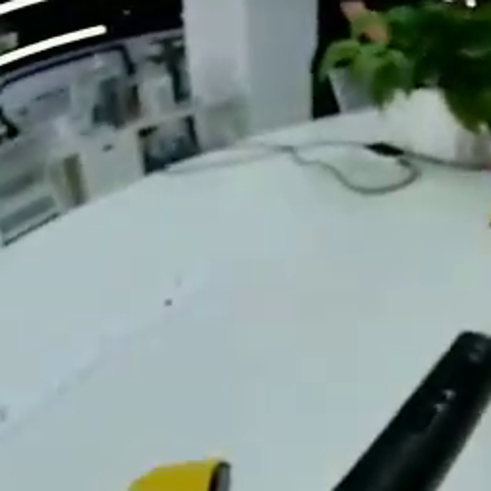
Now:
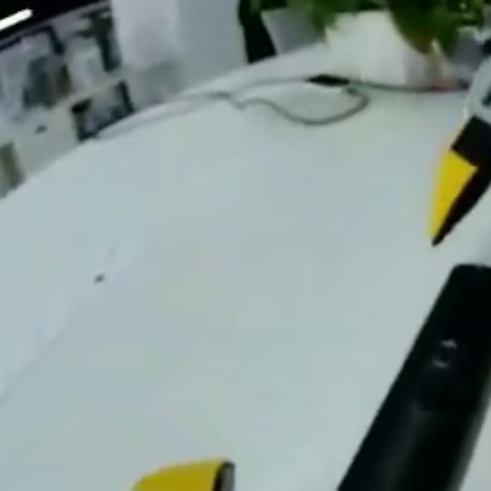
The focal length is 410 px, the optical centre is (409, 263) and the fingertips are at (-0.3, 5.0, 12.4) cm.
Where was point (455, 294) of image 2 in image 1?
[460, 353]
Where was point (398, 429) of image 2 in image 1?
[394, 447]
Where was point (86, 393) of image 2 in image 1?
[139, 395]
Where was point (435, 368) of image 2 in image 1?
[432, 408]
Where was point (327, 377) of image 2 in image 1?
[348, 405]
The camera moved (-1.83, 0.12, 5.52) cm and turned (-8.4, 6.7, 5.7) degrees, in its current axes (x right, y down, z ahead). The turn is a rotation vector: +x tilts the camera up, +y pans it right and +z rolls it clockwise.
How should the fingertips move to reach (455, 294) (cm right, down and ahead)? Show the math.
Match in image 1: (460, 353)
Lens distortion: small
Corrected for the turn = (460, 353) rotated by (8.4, -6.7, -5.7) degrees = (417, 288)
Parallax in x = 417 − 455 = -38 px
Pixels from centre = 417 − 409 = 8 px
Depth = (focal length × move right − pixels from centre × move ahead) ÷ parallax = (410 × (-1.83) − 8 × 5.52) ÷ (-38) = (-750.3 − 44.16) ÷ (-38) = -794.46 ÷ (-38) = 20.9 cm
Right of the camera = (x − centre x) × depth ÷ focal length = (455 − 409) × 20.9 ÷ 410 = 2.3 cm
Down from the camera = (y − centre y) × depth ÷ focal length = (294 − 263) × 20.9 ÷ 410 = 1.6 cm
From the fingertips = (right, down, depth) − fingertips = (2.3, 1.6, 20.9) − (-0.3, 5.0, 12.4) = (2.6, -3.4, 8.5) cm
Is that point where the fingertips would close? no
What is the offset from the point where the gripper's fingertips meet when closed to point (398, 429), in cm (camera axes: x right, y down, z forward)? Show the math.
Match in image 1: (394, 447)
Lens distortion: too large to triangulate
Estimated depth ≈ 15.3 cm
Right of the camera ≈ -0.4 cm
Down from the camera ≈ 6.6 cm
From the fingertips = (right, down, depth) − fingertips = (-0.4, 6.6, 15.3) − (-0.3, 5.0, 12.4) = (-0.1, 1.6, 2.9) cm
Is that point where the fingertips would close? no
